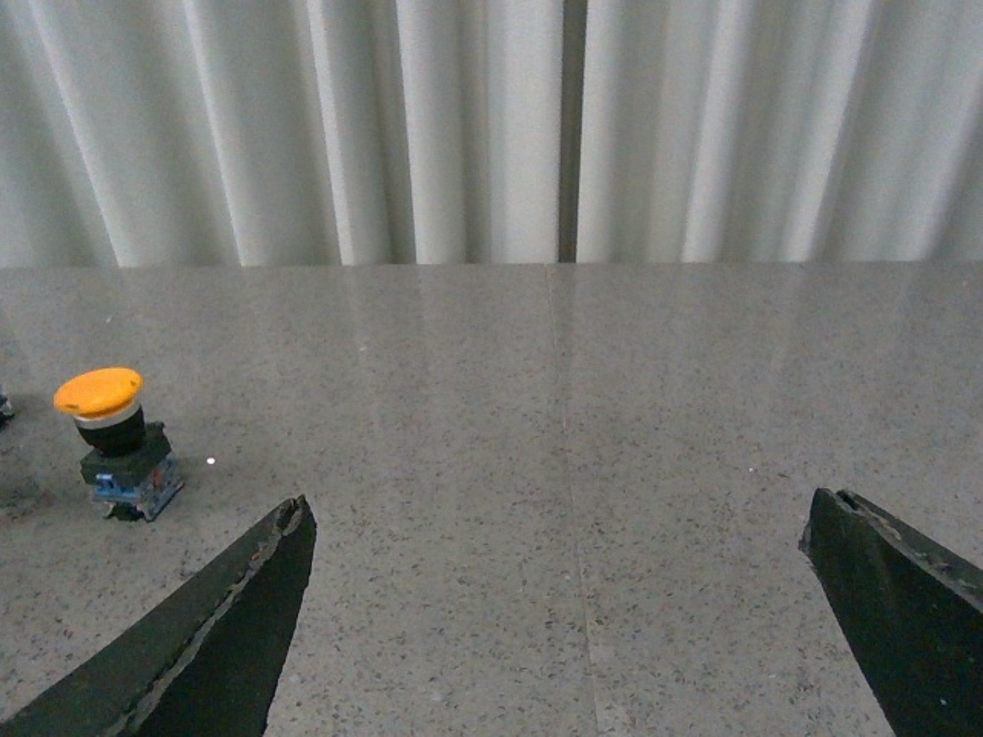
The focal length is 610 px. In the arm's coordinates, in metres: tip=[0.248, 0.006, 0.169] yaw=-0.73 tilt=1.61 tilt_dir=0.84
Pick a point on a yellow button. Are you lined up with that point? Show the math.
Yellow button: at (111, 438)
Spot straight below the gripper: below the image
Gap right in the image ≈ -0.203 m
Gap up in the image ≈ 0.175 m
Image right, in the arm's axes = (cos(yaw), sin(yaw)) = (cos(-0.73), sin(-0.73)) = (0.745, -0.667)
Image up, in the arm's axes = (-sin(yaw), cos(yaw)) = (0.667, 0.745)
Move = gap right × image right + gap up × image up = -0.203 × (0.745, -0.667) + 0.175 × (0.667, 0.745) = (-0.035, 0.266) m
New position = tip + move = (0.248, 0.006) + (-0.035, 0.266) = (0.213, 0.272) m
Distance to move = √((-0.035)² + 0.266²) = 0.268 m
Lined up (within 0.02 m)? 0.268 ≥ 0.02, so no
